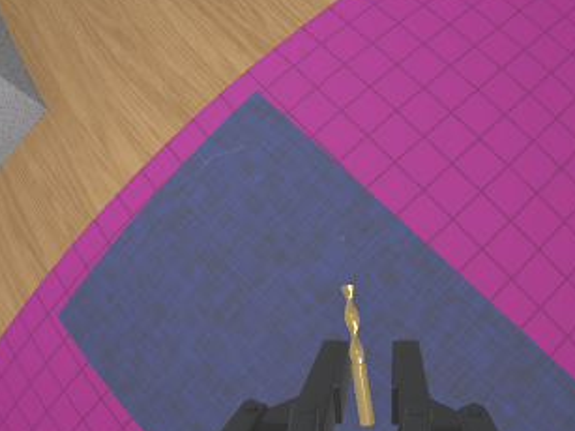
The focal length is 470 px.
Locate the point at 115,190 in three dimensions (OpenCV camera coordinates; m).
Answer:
(-0.417, -0.063, 1.089)

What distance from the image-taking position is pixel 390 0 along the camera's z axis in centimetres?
29.5

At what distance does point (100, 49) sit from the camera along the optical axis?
1.219 meters

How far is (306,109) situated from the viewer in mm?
287

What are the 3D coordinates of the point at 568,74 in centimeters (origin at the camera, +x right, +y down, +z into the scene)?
(17.5, -9.5, 25.4)

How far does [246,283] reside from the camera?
0.269 metres

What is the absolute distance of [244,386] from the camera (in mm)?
256

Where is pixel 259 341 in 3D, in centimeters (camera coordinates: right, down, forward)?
(-1.7, 7.0, 26.0)

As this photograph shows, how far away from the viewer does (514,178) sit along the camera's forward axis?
0.813 feet

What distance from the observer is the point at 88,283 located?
0.969 ft

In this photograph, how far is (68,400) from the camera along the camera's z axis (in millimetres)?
283

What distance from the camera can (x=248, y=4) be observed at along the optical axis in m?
1.133
